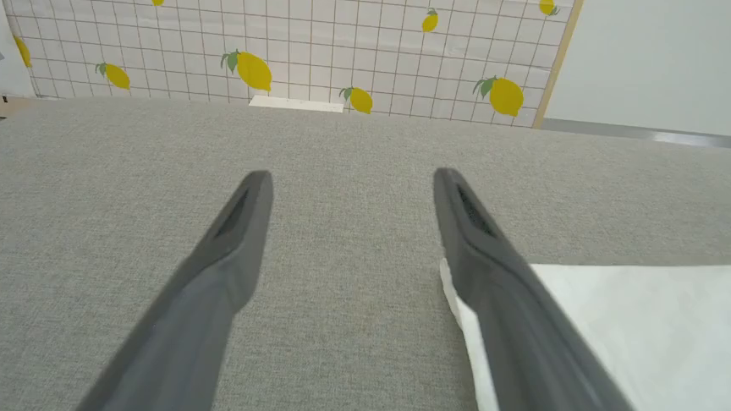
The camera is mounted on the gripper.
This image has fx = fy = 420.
**Question:** Quick one: depth of point (x=321, y=294)? Measure in centimeters.
**Answer:** 25.7 cm.

**Question:** camera distance: point (x=598, y=157) less than point (x=8, y=113)?
**Answer:** Yep.

**Question:** Is it more than 60 cm from the camera to point (x=27, y=201)?
**Answer:** Nope.

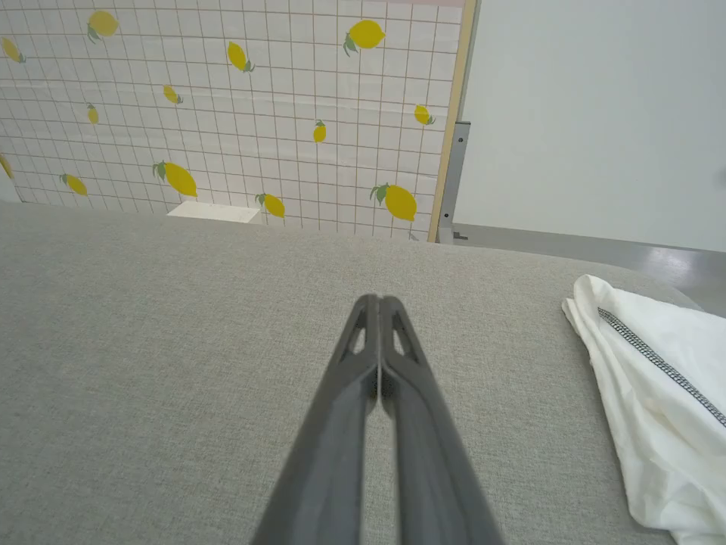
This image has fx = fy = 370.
**Question:** Quick one: depth of point (x=72, y=440)? Measure in centimeters.
**Answer:** 22.3 cm.

**Question:** camera distance: point (x=281, y=444) less than point (x=160, y=275)?
**Answer:** Yep.

**Question:** Is it more than 80 cm from the camera to point (x=559, y=205)?
**Answer:** Yep.

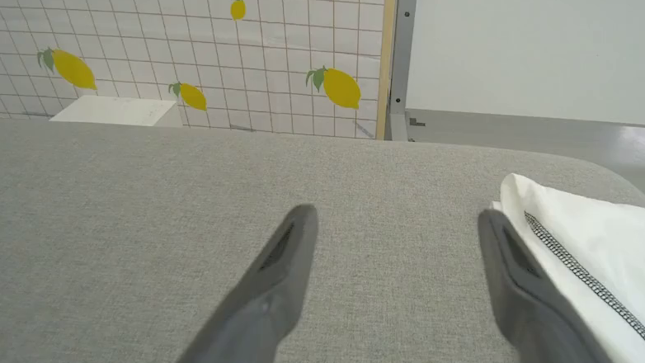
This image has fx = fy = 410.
**Question:** Quick one: depth of point (x=555, y=90)? Measure in centimeters.
**Answer:** 100.5 cm.

**Question:** camera distance: point (x=90, y=308) less than point (x=614, y=308)?
**Answer:** Nope.

**Question:** Is it more than 51 cm from the camera to point (x=426, y=337)?
**Answer:** Nope.

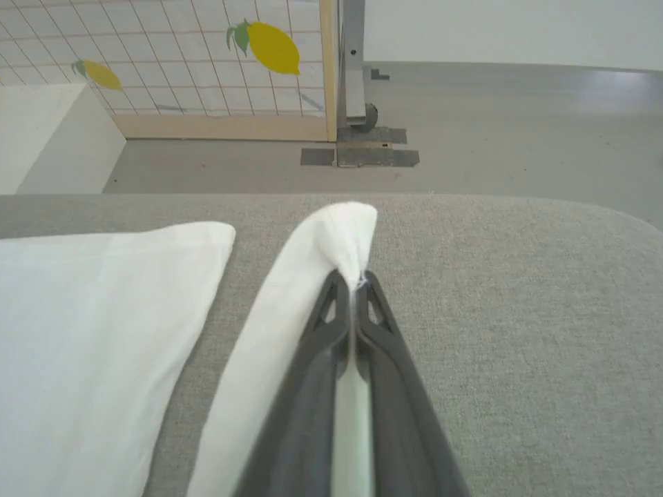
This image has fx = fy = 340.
**Question:** Quick one: depth of point (x=73, y=418)? Measure in centimeters.
**Answer:** 14.5 cm.

**Question:** camera distance: point (x=266, y=110) less than point (x=177, y=272)?
**Answer:** Nope.

**Question:** Is it more than 9.3 cm from the camera to point (x=437, y=277)?
**Answer:** Yep.

